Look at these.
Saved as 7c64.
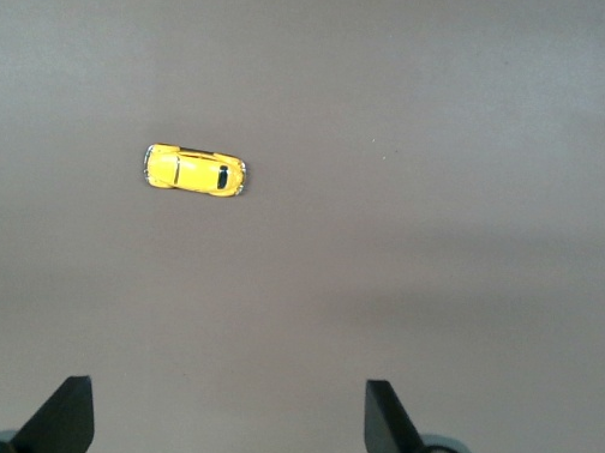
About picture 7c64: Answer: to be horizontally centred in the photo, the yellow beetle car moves right.
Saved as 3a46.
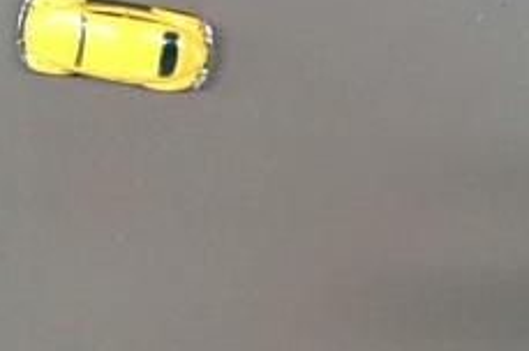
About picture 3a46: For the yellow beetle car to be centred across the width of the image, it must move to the right.
